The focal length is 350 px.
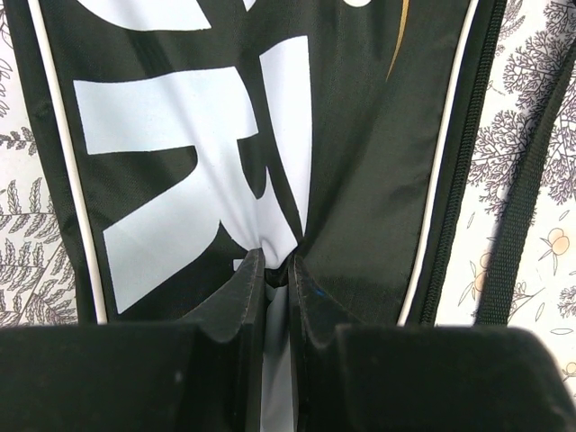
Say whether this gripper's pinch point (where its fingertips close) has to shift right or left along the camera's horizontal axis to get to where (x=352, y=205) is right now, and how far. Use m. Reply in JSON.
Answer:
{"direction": "right", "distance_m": 0.034}

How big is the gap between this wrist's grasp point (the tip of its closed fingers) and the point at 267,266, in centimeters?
0.9

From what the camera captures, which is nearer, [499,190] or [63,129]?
[63,129]

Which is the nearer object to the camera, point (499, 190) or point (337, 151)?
point (337, 151)

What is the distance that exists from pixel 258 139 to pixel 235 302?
80 mm

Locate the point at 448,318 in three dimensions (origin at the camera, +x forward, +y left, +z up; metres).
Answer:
(0.178, -0.085, -0.050)

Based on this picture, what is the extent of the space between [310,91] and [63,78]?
9.8 centimetres

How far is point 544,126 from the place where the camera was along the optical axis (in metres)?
0.17

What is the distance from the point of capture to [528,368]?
0.03 m

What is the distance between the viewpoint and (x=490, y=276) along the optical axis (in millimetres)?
179

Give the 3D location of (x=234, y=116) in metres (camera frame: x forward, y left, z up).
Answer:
(0.148, 0.019, 0.043)

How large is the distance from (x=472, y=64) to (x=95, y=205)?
7.01 inches

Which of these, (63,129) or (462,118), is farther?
(462,118)

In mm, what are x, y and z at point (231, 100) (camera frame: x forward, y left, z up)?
(147, 21, 50)

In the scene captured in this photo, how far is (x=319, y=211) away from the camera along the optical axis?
158 mm

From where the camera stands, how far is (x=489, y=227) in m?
0.18

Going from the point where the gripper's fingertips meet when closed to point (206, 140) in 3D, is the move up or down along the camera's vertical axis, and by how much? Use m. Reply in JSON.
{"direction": "up", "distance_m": 0.051}

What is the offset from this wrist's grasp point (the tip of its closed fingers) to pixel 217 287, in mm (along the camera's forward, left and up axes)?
(7, 27, -12)

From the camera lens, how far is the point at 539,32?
172 millimetres

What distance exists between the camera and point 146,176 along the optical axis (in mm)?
146

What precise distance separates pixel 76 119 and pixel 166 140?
3.5cm

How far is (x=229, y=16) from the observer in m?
0.14

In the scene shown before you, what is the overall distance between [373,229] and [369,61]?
0.07 metres

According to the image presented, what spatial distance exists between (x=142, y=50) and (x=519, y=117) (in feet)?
0.59

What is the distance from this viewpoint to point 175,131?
0.15 m
